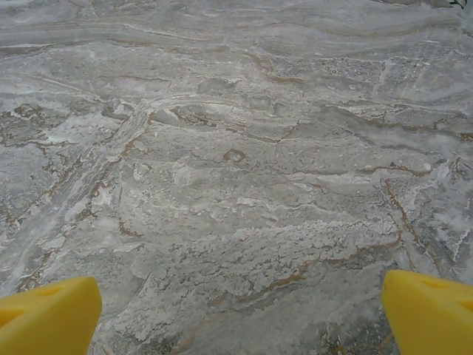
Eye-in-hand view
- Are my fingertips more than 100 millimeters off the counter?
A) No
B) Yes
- A) No
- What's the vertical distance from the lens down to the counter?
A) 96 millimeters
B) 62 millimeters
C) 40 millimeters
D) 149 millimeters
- D) 149 millimeters
